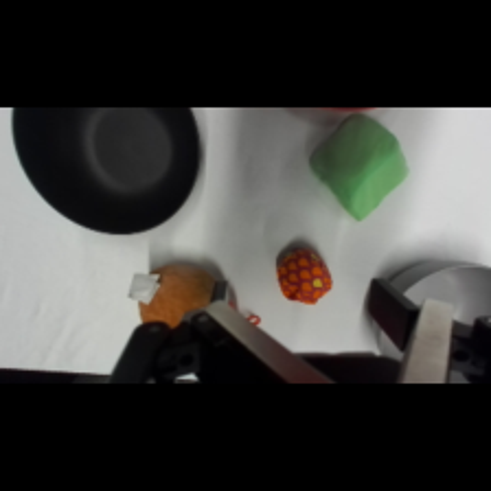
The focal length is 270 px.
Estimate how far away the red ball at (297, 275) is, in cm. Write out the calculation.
Physical span ≈ 6.1 cm
Edges: (279, 285), (324, 263)
Span in pixels = √((324 − 279)² + (285 − 263)²) = 50 px
Depth = focal length × physical span ÷ span in pixels = 270 × 6.1 ÷ 50 = 32.9 cm
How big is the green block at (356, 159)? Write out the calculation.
Physical span ≈ 9.8 cm
Edges: (330, 133), (389, 192)
Span in pixels = √((389 − 330)² + (192 − 133)²) = 83 px
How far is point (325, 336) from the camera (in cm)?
39.7
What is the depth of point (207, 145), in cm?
31.5
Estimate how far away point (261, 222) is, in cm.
34.3
